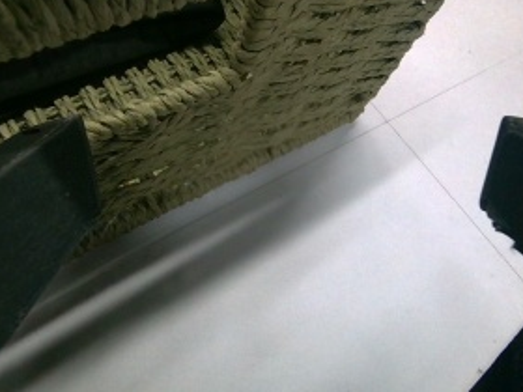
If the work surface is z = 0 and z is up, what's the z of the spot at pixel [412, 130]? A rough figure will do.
It's 0 cm up.
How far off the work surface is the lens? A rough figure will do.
It's 15 cm up.
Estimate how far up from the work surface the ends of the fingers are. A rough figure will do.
The drop is 6 cm.
